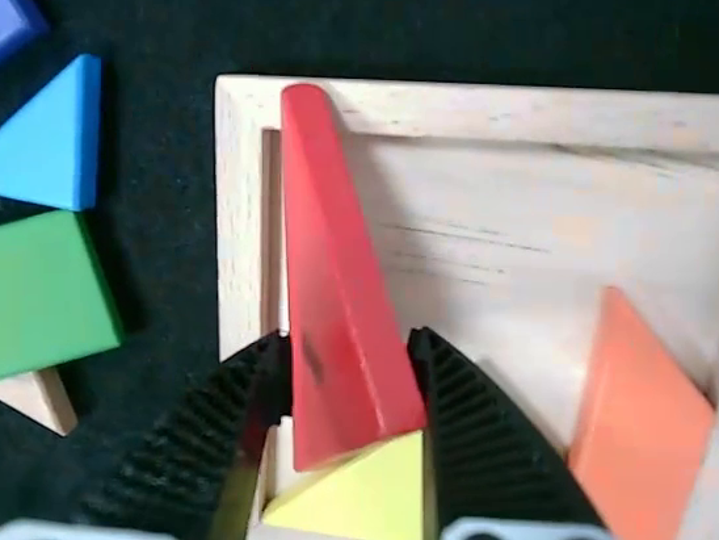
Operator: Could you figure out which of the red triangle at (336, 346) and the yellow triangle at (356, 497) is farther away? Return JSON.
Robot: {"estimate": "yellow triangle"}
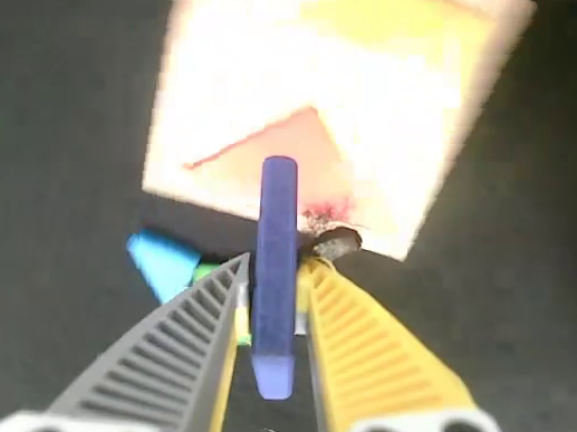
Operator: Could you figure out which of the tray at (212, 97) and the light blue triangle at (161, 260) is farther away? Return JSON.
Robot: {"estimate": "light blue triangle"}
